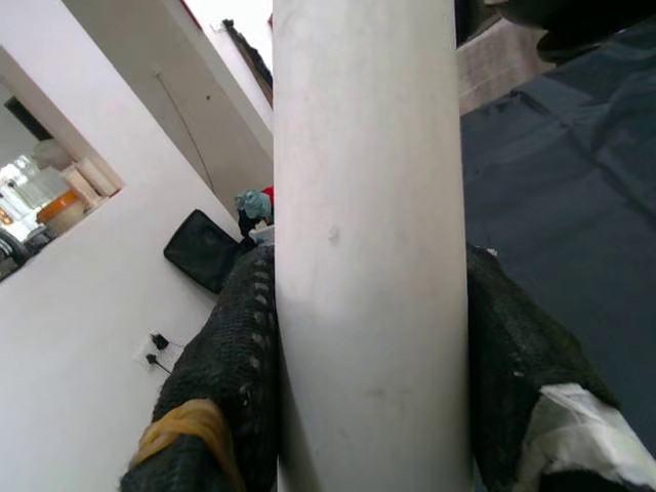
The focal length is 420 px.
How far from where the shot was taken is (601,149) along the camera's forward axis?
0.386 m

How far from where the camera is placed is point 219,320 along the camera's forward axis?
0.217 ft

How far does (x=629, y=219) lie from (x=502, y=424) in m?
0.315

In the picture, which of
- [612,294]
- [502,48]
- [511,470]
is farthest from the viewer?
[502,48]

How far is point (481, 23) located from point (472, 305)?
111.9 centimetres

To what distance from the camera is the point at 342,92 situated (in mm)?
62

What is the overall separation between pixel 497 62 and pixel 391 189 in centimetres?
106.3

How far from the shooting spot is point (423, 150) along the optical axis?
63mm

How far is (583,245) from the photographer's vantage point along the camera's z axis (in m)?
0.308

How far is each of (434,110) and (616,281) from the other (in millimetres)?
272

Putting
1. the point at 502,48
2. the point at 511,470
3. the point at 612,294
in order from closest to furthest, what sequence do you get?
the point at 511,470 < the point at 612,294 < the point at 502,48

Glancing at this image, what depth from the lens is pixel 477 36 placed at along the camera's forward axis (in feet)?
3.196

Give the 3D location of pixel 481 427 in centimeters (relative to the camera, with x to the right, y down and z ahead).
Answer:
(2.5, 3.1, 6.7)

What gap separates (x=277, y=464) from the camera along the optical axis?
0.228ft

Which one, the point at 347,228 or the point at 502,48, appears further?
the point at 502,48

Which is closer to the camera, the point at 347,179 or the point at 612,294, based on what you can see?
the point at 347,179

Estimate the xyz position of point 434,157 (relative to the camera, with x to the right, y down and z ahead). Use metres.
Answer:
(0.016, -0.013, 0.064)

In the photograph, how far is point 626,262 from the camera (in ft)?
0.911

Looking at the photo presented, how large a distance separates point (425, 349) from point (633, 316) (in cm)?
24.8

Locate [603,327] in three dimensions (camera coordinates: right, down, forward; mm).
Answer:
(166, 54, 251)

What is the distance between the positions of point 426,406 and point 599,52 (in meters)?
0.648

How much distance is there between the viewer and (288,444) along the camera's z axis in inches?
2.74

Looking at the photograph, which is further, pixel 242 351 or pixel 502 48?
pixel 502 48
